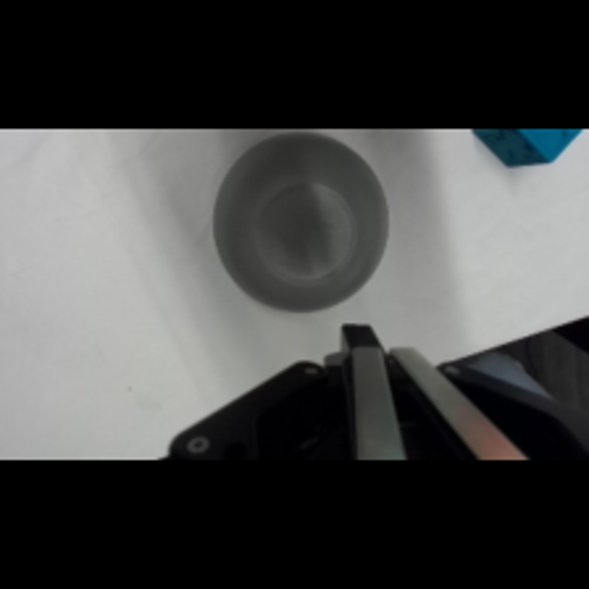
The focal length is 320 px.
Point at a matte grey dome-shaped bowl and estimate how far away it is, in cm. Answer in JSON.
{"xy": [301, 219], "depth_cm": 29.7}
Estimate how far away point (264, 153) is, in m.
0.29
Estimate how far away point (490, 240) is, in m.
0.34
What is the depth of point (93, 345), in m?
0.35
